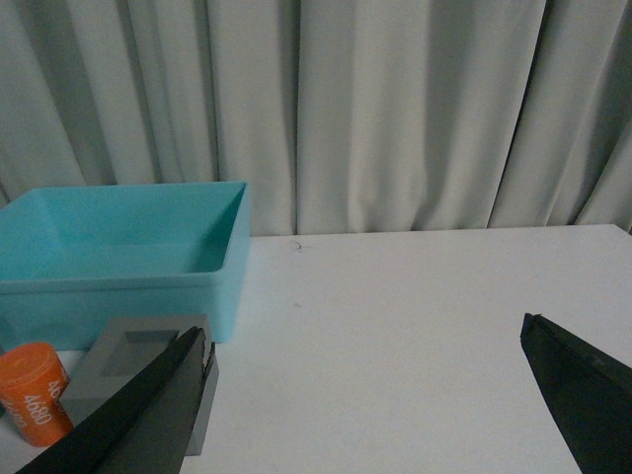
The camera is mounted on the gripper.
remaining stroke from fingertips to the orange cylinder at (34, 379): 136mm
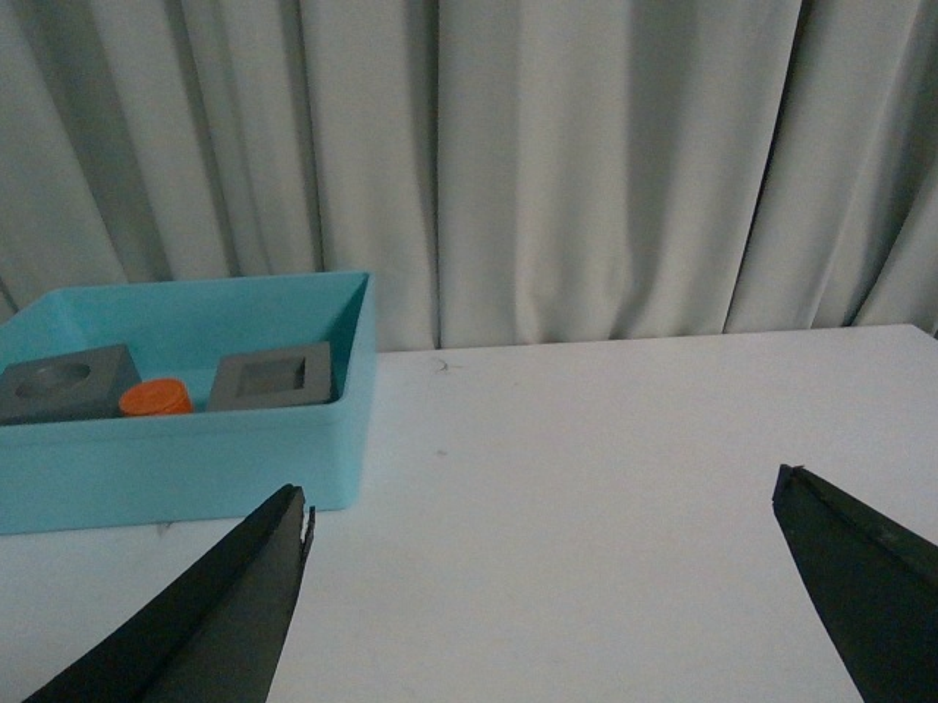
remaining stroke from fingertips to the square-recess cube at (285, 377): 318mm
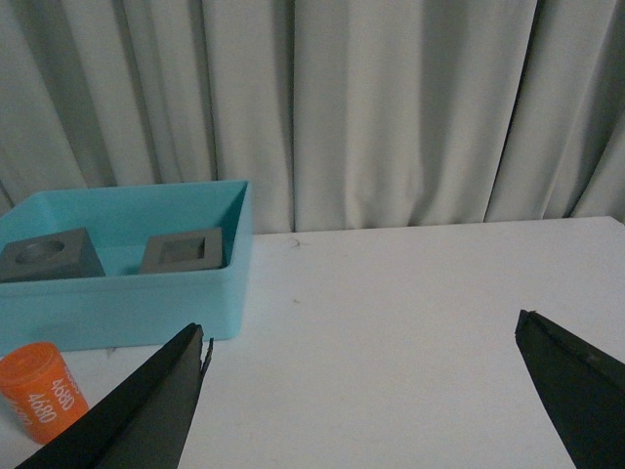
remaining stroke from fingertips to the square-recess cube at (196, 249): 321mm
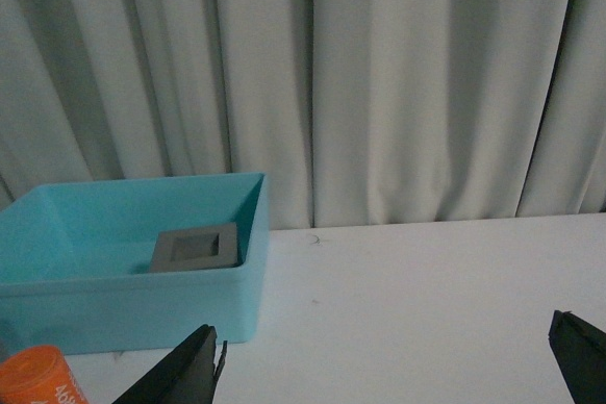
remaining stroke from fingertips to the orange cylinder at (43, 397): 133mm
